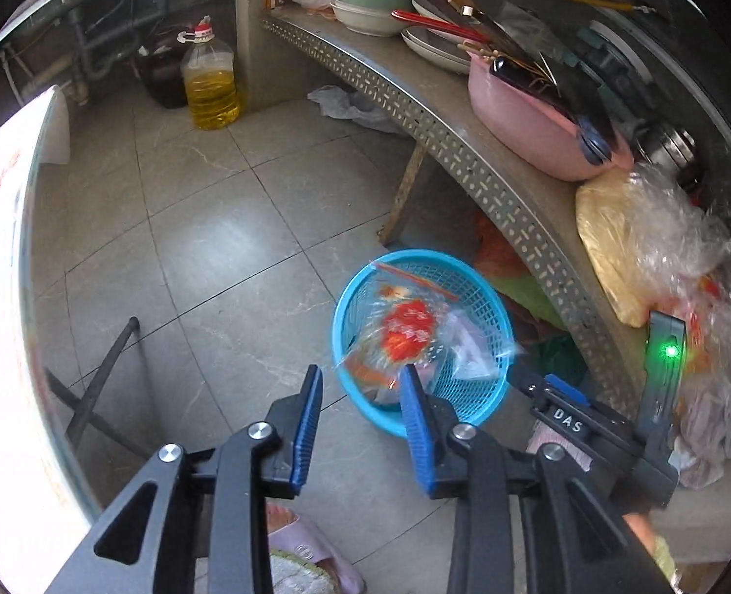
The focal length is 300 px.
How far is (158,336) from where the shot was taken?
1.610ft

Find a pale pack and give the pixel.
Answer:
(470, 351)

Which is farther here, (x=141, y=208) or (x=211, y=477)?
(x=141, y=208)

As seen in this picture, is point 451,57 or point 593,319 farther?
point 451,57

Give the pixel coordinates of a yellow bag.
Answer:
[621, 238]

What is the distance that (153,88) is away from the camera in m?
0.62

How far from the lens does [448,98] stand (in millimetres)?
350

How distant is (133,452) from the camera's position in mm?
379

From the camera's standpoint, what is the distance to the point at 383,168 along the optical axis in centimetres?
74.7

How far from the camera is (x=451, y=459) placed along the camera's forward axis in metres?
0.07

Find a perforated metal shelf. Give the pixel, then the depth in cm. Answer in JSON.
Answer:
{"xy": [455, 136], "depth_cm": 31.9}

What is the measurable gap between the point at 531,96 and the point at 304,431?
322mm

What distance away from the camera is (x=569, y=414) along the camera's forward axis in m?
0.12

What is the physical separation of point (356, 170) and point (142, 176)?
0.60 meters

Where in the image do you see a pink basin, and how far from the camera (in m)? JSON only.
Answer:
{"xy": [538, 121], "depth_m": 0.246}

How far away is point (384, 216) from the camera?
68.5 cm

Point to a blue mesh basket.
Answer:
(475, 390)

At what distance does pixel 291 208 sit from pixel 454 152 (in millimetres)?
424

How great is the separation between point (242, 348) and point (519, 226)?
488 millimetres

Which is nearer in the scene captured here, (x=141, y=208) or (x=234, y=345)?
(x=234, y=345)

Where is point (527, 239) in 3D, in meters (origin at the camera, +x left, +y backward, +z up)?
(-0.187, -0.309, 0.066)

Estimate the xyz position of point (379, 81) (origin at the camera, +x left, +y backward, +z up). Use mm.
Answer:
(-23, -361, 316)

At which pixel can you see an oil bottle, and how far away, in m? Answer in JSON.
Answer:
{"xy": [210, 82], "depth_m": 0.602}
